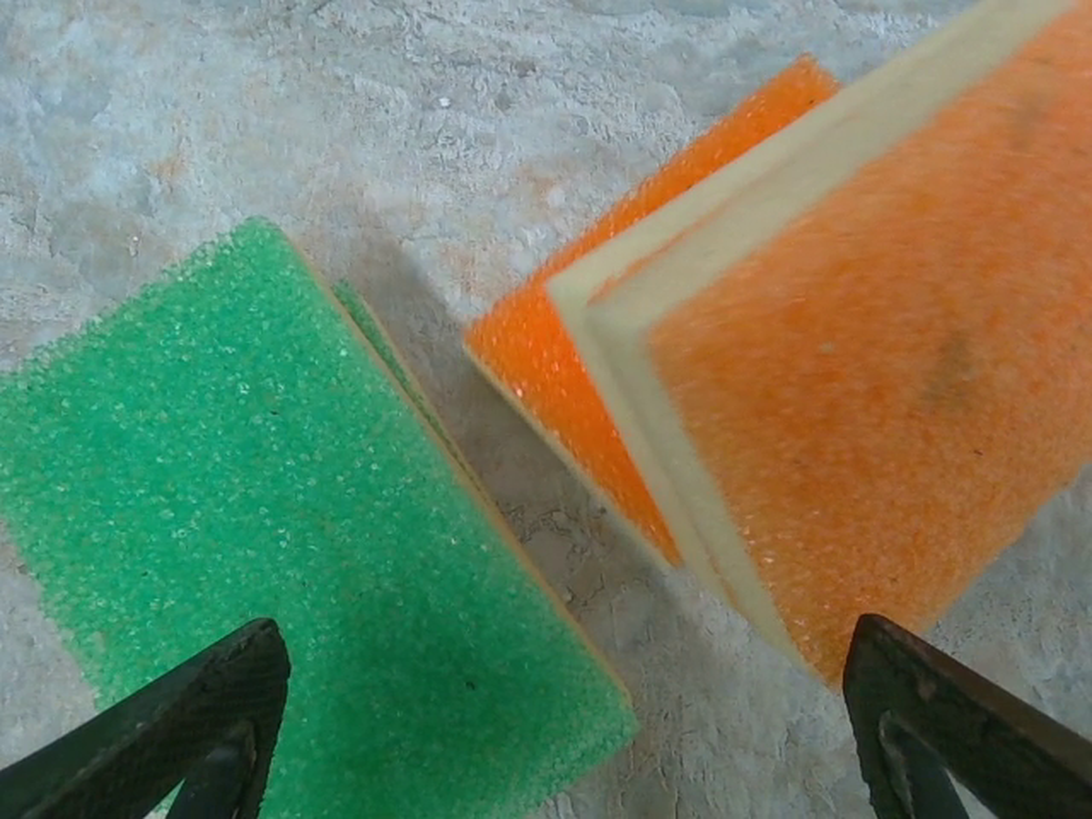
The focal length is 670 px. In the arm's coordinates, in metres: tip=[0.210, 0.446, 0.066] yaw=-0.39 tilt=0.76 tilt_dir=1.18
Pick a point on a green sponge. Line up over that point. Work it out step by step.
Green sponge: at (217, 461)
Going straight down, the gripper lands at: (566, 651)
Error right in the image ≈ -0.060 m
Error up in the image ≈ 0.030 m
Image right, in the arm's axes = (cos(yaw), sin(yaw)) = (cos(-0.39), sin(-0.39)) = (0.925, -0.380)
Image up, in the arm's axes = (-sin(yaw), cos(yaw)) = (0.380, 0.925)
Move = error right × image right + error up × image up = -0.060 × (0.925, -0.380) + 0.030 × (0.380, 0.925) = (-0.044, 0.051) m
New position = tip + move = (0.210, 0.446) + (-0.044, 0.051) = (0.166, 0.497) m
Distance to move = √((-0.044)² + 0.051²) = 0.067 m
Already lined up (within 0.02 m)? 0.067 ≥ 0.02, so no
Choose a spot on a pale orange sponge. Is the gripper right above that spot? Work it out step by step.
Pale orange sponge: at (521, 348)
Going straight down, the gripper lands at: (566, 651)
Error right in the image ≈ -0.009 m
Error up in the image ≈ 0.061 m
Image right, in the arm's axes = (cos(yaw), sin(yaw)) = (cos(-0.39), sin(-0.39)) = (0.925, -0.380)
Image up, in the arm's axes = (-sin(yaw), cos(yaw)) = (0.380, 0.925)
Move = error right × image right + error up × image up = -0.009 × (0.925, -0.380) + 0.061 × (0.380, 0.925) = (0.015, 0.060) m
New position = tip + move = (0.210, 0.446) + (0.015, 0.060) = (0.225, 0.506) m
Distance to move = √(0.015² + 0.060²) = 0.062 m
Lined up (within 0.02 m)? 0.062 ≥ 0.02, so no
